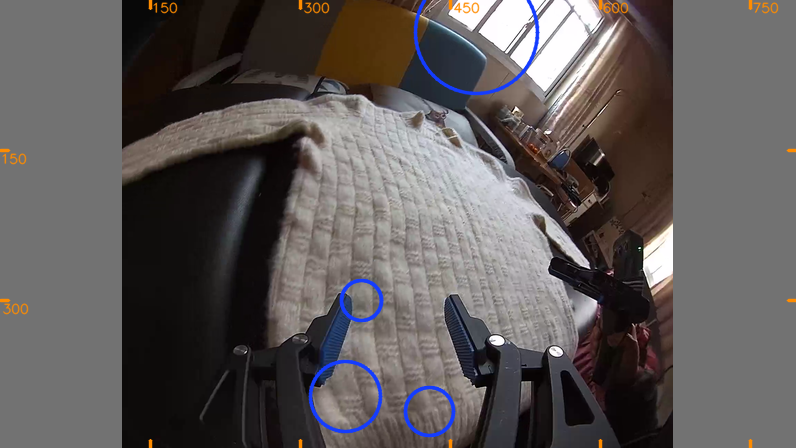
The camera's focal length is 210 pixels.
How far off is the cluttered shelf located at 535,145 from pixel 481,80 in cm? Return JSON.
{"value_cm": 56.8}

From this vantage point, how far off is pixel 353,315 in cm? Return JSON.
{"value_cm": 13.0}

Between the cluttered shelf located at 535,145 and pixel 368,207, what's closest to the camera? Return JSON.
{"value": "pixel 368,207"}

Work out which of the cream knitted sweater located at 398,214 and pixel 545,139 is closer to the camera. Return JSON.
{"value": "cream knitted sweater located at 398,214"}

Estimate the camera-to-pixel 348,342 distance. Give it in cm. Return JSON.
{"value_cm": 11.9}

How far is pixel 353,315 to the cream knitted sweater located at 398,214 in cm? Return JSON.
{"value_cm": 10.5}

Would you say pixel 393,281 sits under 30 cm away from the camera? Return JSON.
{"value": true}

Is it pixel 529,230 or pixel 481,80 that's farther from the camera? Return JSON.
{"value": "pixel 481,80"}

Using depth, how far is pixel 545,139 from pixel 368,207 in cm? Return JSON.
{"value_cm": 154.8}

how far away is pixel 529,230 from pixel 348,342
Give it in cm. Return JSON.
{"value_cm": 37.2}

